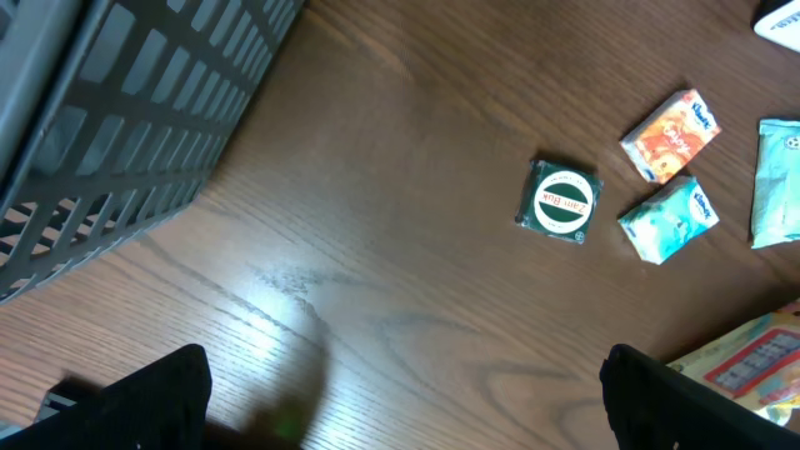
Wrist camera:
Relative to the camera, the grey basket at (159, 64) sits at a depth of 6.7 inches.
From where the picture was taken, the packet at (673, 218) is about 14.5 inches away.
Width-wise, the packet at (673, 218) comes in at 2.0 inches.
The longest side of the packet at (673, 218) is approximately 2.9 inches.
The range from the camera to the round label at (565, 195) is 14.3 inches.
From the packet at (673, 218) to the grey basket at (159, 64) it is 16.0 inches.
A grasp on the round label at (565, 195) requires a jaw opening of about 2.1 inches.
